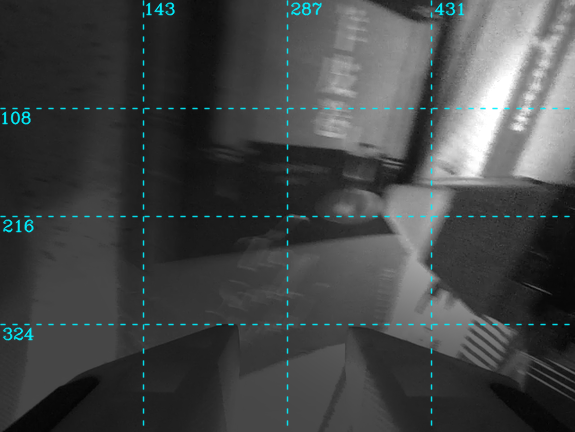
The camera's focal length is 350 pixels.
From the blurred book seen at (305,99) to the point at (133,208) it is 77mm.
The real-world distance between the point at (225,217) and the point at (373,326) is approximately 138mm.
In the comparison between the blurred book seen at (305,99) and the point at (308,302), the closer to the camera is the blurred book seen at (305,99).
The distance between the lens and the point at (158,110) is 114mm.
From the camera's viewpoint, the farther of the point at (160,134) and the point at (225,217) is the point at (225,217).
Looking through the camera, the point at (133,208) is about 120mm away.
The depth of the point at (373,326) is 227mm.
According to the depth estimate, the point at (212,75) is 119mm from the camera.
